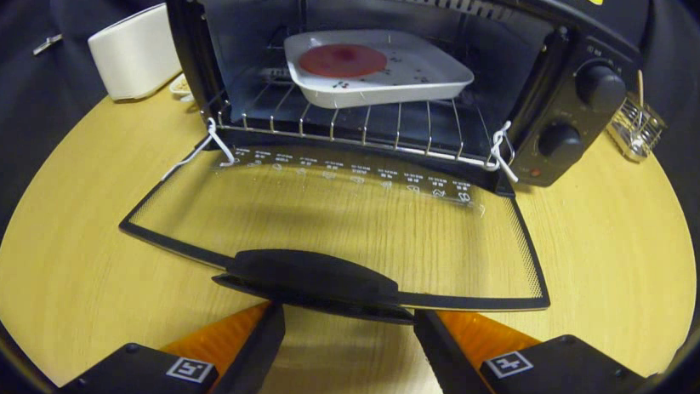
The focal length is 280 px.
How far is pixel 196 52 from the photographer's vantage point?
0.535 ft

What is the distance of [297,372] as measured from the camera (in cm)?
13.5

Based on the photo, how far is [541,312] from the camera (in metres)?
0.16

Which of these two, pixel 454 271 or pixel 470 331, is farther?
pixel 454 271

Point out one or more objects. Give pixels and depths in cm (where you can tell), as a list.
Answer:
- small wire basket (637, 127)
- white square dish (386, 77): 19.8 cm
- white box-like appliance (135, 52)
- black toaster oven (565, 94): 13.4 cm
- wire rack (353, 127)

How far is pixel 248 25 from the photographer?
19.9 cm

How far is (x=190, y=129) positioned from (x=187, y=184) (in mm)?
97

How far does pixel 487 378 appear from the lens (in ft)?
0.21

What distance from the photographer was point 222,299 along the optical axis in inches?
6.39

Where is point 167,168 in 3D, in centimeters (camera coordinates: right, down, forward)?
(-18.1, -3.1, 23.4)

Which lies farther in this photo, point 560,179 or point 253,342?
point 560,179

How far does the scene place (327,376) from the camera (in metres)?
0.14

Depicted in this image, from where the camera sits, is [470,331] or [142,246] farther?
[142,246]

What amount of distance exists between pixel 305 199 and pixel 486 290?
0.16 m

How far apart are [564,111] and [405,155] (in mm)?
132

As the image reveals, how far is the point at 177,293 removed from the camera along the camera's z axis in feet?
0.53

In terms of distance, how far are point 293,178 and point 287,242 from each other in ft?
0.22

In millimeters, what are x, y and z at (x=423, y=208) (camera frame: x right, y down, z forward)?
(60, 10, 220)
